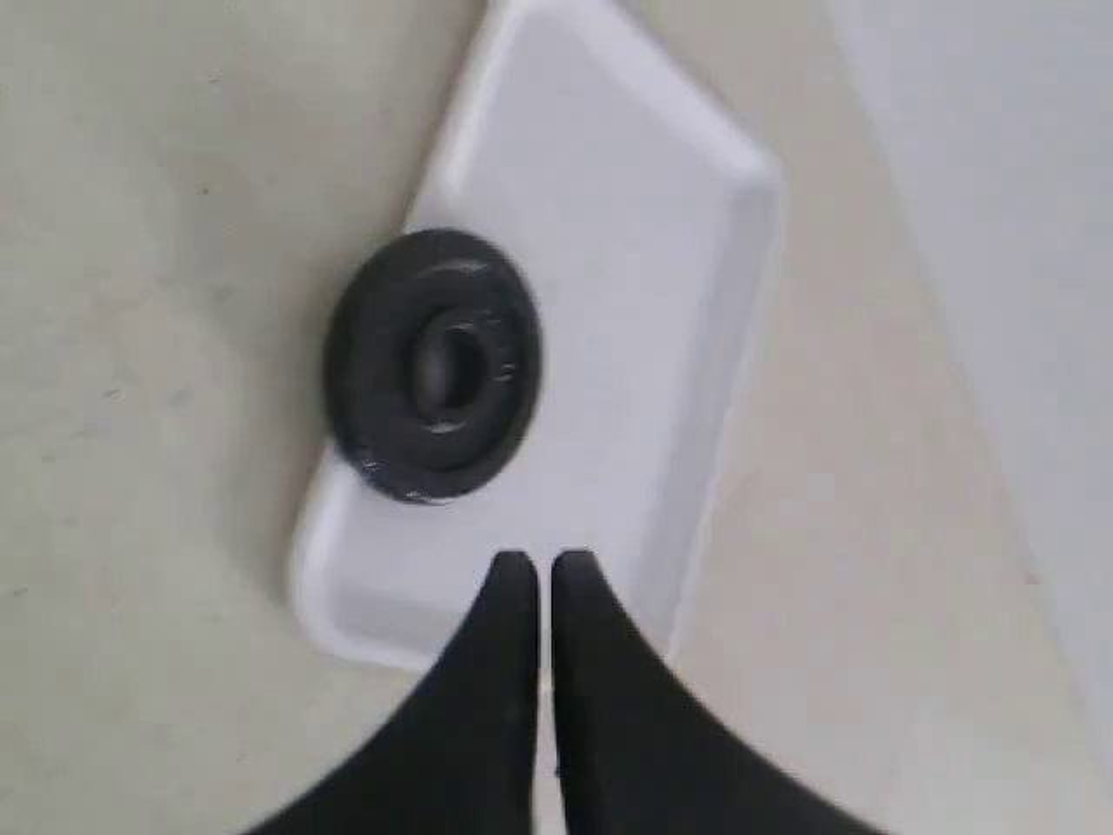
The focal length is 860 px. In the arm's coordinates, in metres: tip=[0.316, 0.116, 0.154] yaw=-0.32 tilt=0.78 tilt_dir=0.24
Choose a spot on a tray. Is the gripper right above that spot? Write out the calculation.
Tray: pixel (644, 228)
Going straight down, the gripper lands at: (158, 496)
Gap right in the picture ≈ 0.205 m
Gap up in the picture ≈ 0.109 m
Picture right, in the arm's axes = (cos(yaw), sin(yaw)) = (cos(-0.32), sin(-0.32)) = (0.949, -0.315)
Picture up, in the arm's axes = (-sin(yaw), cos(yaw)) = (0.315, 0.949)
Move = gap right · picture right + gap up · picture up = 0.205 · (0.949, -0.315) + 0.109 · (0.315, 0.949) = (0.229, 0.039) m
Goal = tip + move = (0.316, 0.116) + (0.229, 0.039) = (0.545, 0.155) m
Length of the move = √(0.229² + 0.039²) = 0.232 m
Lined up (within 0.02 m)? 0.232 ≥ 0.02, so no
